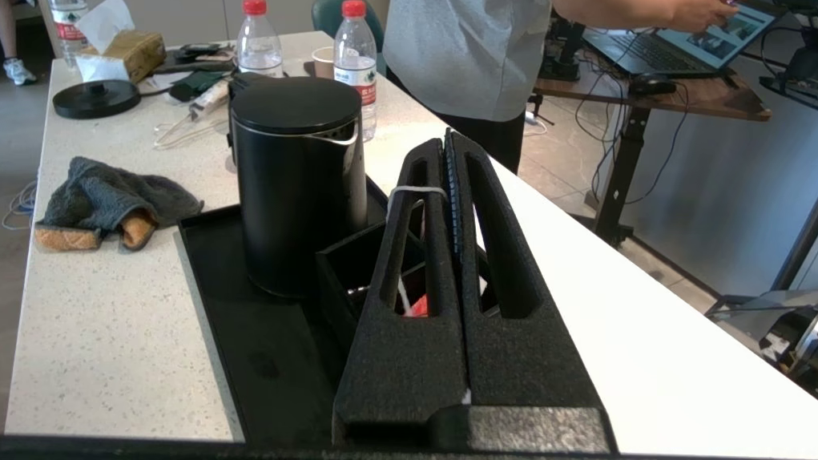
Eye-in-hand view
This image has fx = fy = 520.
The true width of the matte black kettle is 11.6cm.
The actual length of the matte black kettle is close to 21.4cm.
